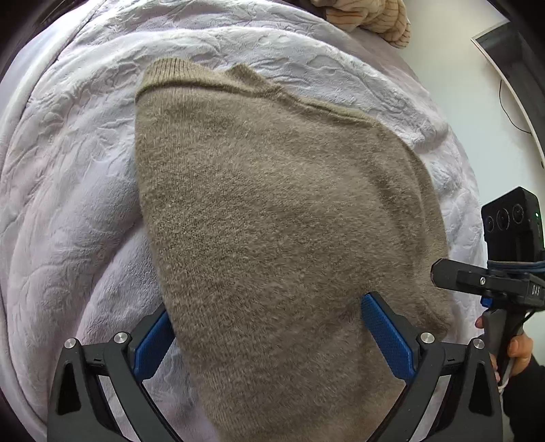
the point at x=407, y=127 or the point at x=292, y=192 farther away ... The point at x=407, y=127.
the point at x=323, y=64 / the point at x=237, y=325 distance ... 0.22 m.
farther from camera (the point at x=263, y=145 vs the point at x=323, y=64) ... The point at x=323, y=64.
more distant: the point at x=237, y=325 or the point at x=283, y=134 ... The point at x=283, y=134.
the point at x=407, y=127 distance from the point at x=283, y=134 ... 0.18 m.
true distance the point at x=292, y=192 to the point at x=387, y=394 ... 0.17 m.
camera range to the point at x=387, y=394 ... 0.11 m.
